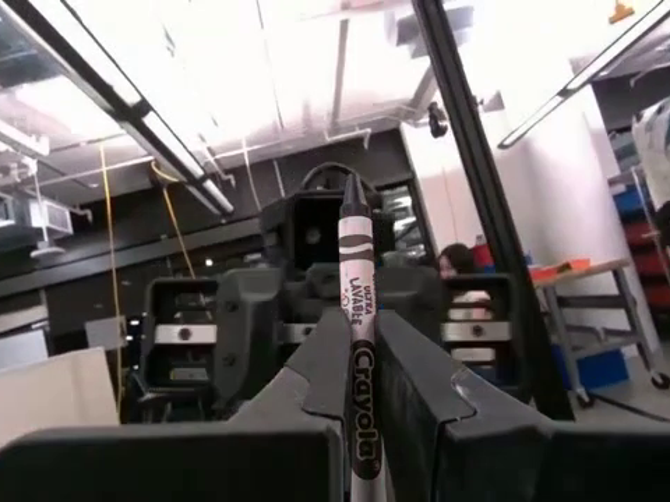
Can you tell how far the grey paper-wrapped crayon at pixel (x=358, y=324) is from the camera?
0.3 feet
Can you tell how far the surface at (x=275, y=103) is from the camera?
11.5 feet
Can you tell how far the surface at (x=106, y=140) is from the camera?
10.6 feet
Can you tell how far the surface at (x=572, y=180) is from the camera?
12.1 feet
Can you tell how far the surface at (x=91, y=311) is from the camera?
11.8 feet
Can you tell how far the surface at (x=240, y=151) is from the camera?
12.8 feet
